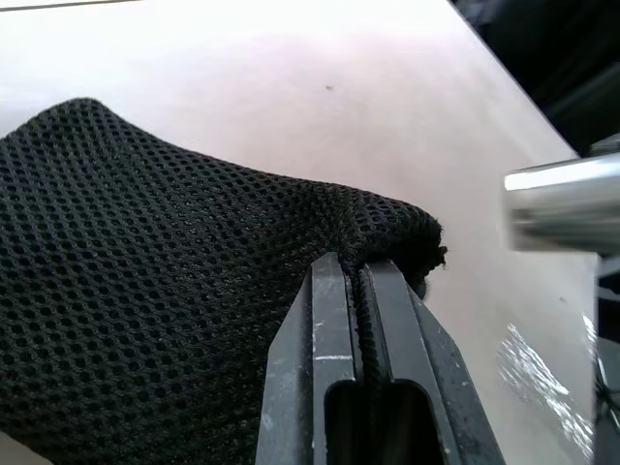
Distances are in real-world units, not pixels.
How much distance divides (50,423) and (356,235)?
7.4 cm

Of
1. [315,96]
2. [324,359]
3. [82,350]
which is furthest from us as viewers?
[315,96]

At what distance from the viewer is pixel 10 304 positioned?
86 millimetres

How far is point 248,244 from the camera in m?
0.11

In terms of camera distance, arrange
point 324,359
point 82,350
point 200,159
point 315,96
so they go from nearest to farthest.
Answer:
point 324,359, point 82,350, point 200,159, point 315,96

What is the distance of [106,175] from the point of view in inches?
4.39

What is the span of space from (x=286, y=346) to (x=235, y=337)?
0.03m

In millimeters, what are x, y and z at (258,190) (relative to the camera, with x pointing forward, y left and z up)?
(122, 17, 14)

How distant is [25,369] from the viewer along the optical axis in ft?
0.27

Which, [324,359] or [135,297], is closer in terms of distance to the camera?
[324,359]

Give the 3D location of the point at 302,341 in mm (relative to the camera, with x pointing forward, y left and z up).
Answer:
(64, 1, -18)

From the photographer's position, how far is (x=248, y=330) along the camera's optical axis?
94 millimetres

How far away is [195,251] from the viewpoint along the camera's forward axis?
0.346 feet

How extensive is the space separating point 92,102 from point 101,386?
91 millimetres

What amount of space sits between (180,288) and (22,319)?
0.113 feet

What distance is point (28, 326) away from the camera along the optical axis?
0.276ft

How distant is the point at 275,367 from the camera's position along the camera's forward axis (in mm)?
60

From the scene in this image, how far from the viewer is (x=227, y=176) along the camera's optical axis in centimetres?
12.2

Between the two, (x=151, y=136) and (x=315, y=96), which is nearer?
(x=151, y=136)

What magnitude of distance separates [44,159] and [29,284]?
0.04 meters

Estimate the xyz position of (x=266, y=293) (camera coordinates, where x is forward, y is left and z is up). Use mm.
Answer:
(101, 12, -16)

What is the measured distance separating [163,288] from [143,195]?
0.103 ft
